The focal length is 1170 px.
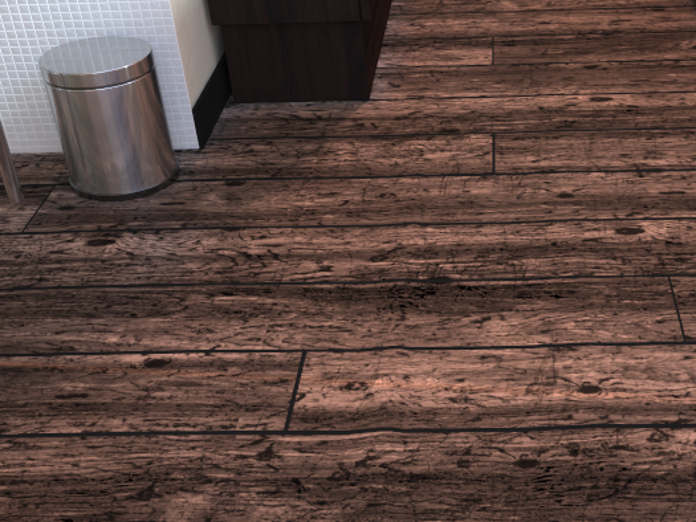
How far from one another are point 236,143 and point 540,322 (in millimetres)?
978

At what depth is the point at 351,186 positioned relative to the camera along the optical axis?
7.86ft

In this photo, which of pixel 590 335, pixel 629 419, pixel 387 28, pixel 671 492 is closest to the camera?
pixel 671 492

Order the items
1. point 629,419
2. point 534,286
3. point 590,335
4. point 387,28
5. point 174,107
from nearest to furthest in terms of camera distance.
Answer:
point 629,419, point 590,335, point 534,286, point 174,107, point 387,28

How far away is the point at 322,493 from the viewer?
161 centimetres

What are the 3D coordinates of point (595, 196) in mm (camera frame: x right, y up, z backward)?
(485, 126, -2267)

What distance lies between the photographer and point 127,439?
5.75 ft

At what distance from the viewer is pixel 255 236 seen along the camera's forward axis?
2.25 meters

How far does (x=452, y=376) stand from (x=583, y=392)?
0.20 metres

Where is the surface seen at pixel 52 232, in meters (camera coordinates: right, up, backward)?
(-0.56, 0.06, -2.33)

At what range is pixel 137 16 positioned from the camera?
245 centimetres

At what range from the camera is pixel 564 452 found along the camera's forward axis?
163 centimetres

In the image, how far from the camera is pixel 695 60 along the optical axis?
9.37 ft

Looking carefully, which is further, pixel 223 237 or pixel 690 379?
pixel 223 237

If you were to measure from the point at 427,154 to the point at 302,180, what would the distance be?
0.91 feet

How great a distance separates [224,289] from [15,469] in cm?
51

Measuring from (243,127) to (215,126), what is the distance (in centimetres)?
7

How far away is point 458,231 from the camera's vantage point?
220cm

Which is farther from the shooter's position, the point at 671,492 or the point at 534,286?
the point at 534,286

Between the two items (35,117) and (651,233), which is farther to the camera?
(35,117)

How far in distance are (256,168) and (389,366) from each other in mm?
795

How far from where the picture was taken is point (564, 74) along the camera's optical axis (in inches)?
112

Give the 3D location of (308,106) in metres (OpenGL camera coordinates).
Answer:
(-0.09, 0.36, -2.78)
